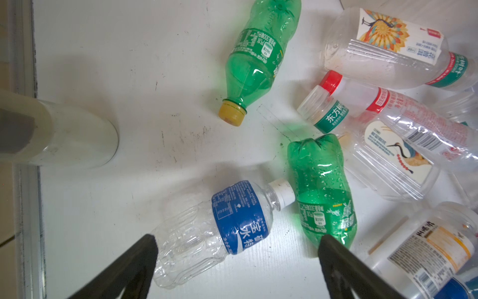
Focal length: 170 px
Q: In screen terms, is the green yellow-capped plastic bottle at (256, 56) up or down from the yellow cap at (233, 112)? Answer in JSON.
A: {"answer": "up"}
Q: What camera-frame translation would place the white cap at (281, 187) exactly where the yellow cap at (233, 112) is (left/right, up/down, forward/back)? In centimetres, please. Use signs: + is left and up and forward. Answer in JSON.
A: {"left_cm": 5.5, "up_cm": 7.9, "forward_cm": -0.1}
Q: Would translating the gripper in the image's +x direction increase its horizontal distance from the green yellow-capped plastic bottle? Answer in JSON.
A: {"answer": false}
